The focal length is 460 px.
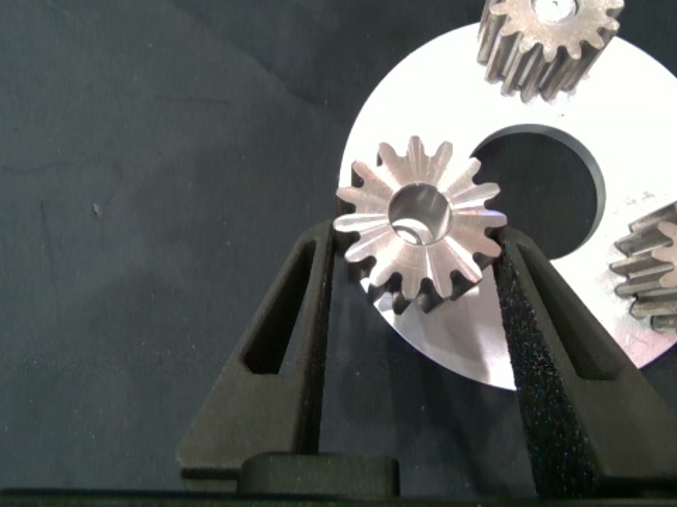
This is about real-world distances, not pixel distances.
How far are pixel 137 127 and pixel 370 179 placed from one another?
11.7 centimetres

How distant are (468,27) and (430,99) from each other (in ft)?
0.103

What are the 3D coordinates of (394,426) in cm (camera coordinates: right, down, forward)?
(1.9, 6.0, 15.7)

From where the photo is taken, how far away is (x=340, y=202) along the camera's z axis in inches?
4.54

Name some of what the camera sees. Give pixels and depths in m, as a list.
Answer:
- white carrier disc (656, 127): 0.153 m

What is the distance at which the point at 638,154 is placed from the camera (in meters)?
0.152

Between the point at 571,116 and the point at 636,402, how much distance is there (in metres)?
0.120

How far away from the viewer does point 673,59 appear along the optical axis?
0.165 m

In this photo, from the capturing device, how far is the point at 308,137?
177 mm

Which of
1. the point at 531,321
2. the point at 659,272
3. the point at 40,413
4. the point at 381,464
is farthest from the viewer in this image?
the point at 40,413

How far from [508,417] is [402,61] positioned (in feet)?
0.437

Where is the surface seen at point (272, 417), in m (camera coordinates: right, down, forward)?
(-0.010, 0.025, 0.070)

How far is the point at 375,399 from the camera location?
0.159 m

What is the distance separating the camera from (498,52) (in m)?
0.147

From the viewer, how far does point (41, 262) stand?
181 millimetres

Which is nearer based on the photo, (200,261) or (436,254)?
(436,254)

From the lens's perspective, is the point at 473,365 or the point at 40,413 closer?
the point at 473,365

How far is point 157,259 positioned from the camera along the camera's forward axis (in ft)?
0.576
